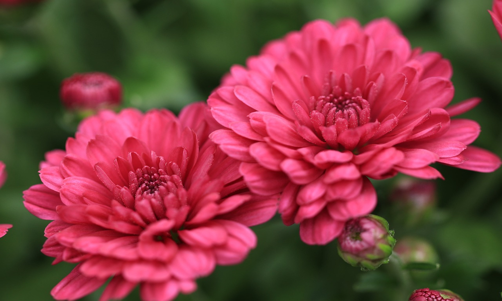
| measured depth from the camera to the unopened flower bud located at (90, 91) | 7 in |
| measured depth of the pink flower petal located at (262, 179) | 5 in |
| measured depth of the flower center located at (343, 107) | 5 in |
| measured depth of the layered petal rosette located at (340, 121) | 5 in |
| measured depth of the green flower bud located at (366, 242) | 5 in |
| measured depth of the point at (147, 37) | 9 in |
